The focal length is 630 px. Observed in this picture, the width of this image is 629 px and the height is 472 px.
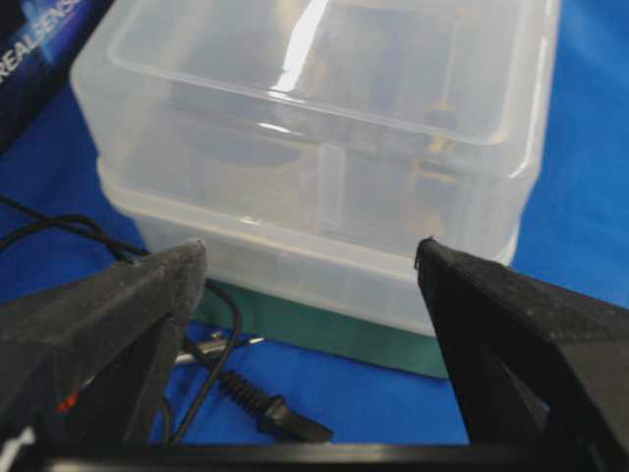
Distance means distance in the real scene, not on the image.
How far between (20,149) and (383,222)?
257mm

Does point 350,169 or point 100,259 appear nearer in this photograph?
point 350,169

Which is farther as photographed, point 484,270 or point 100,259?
point 100,259

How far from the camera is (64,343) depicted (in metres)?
0.092

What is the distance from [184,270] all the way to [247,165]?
0.112 m

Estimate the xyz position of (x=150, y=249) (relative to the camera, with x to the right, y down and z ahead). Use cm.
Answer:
(-8.3, 0.9, 34.0)

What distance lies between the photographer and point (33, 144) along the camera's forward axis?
0.396 m

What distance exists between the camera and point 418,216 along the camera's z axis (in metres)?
0.245

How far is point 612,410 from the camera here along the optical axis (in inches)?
3.44

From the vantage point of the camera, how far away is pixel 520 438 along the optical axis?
0.396 feet

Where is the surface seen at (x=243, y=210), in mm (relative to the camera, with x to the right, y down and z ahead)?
(-27, -9, 276)

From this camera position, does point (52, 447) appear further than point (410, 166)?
No

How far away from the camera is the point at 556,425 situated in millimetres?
90

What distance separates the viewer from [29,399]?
0.293 feet

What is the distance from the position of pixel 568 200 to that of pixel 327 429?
199 mm

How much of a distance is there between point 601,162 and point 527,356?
32.8 cm

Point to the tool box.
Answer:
(323, 147)

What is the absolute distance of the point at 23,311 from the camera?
105 millimetres
